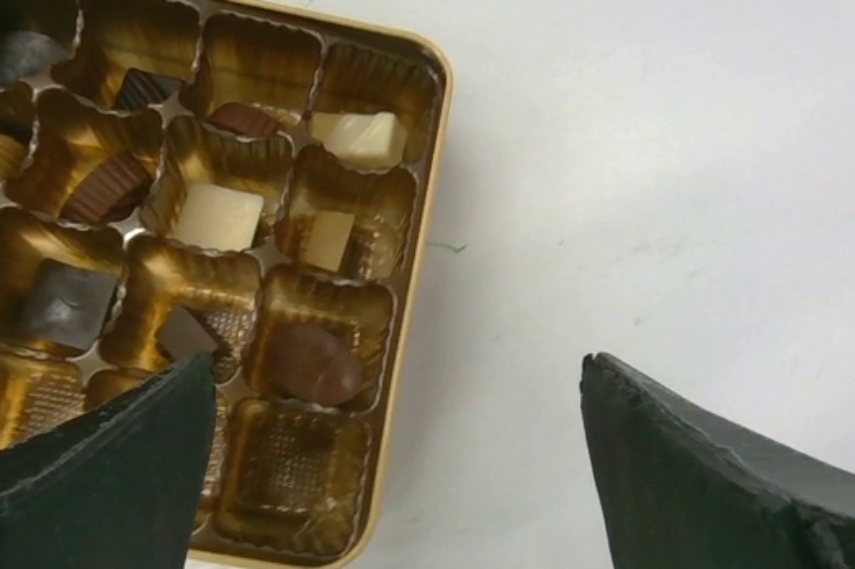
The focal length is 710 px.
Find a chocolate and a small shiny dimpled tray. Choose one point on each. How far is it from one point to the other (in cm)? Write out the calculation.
Chocolate: at (313, 365), depth ≈ 24.3 cm
Small shiny dimpled tray: at (216, 193), depth ≈ 25.2 cm
Offset across the image ≈ 7.0 cm
Depth offset = 25.2 − 24.3 = 0.9 cm
Straight-line distance = √(offset across the image² + depth offset²) = √(7.0² + 0.9²) = 7.1 cm
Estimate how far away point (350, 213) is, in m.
0.261
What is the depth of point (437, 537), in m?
0.258
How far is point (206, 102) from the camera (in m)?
0.259
